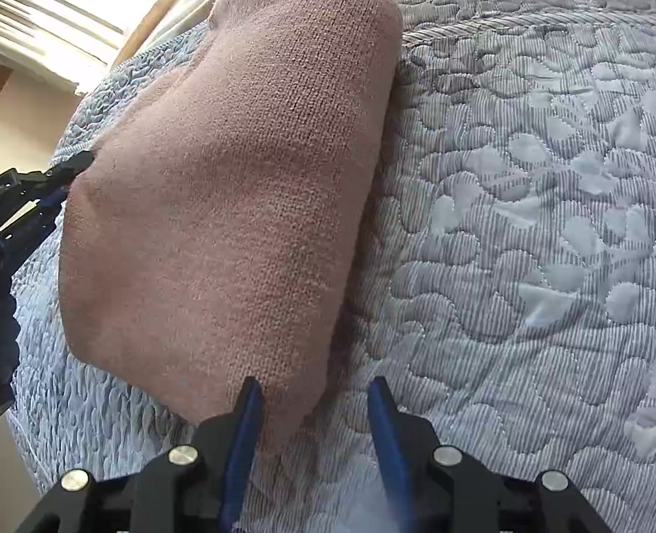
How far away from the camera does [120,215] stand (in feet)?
0.620

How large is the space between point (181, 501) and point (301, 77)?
170mm

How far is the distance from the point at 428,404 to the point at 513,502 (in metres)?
0.077

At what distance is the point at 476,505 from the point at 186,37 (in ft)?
1.922

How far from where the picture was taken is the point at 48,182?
0.220 meters

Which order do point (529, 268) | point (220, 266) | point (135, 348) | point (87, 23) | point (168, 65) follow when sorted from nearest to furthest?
point (529, 268), point (220, 266), point (135, 348), point (168, 65), point (87, 23)

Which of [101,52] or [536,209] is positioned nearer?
[536,209]

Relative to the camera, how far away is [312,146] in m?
0.154

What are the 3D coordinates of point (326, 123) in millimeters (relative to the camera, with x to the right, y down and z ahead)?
(0, -64, 156)

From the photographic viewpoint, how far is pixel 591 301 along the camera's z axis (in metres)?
0.115

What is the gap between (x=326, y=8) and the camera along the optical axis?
0.533 feet

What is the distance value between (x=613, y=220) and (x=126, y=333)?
0.248m

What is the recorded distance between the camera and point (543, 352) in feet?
0.395

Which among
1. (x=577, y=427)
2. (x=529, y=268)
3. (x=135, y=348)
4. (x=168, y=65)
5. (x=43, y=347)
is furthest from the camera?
(x=168, y=65)

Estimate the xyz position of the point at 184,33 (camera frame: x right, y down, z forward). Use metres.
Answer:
(-0.208, -0.357, 0.440)

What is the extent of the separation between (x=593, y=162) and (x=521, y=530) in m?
0.154

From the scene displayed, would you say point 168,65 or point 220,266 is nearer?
point 220,266

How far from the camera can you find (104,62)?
38.66 inches

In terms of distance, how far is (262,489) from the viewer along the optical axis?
6.35 inches

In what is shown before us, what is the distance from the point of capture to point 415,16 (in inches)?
9.22

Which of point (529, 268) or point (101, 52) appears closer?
point (529, 268)

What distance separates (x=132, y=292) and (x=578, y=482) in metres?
0.226

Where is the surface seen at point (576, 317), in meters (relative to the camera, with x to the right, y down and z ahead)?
(0.096, 0.017, 0.117)
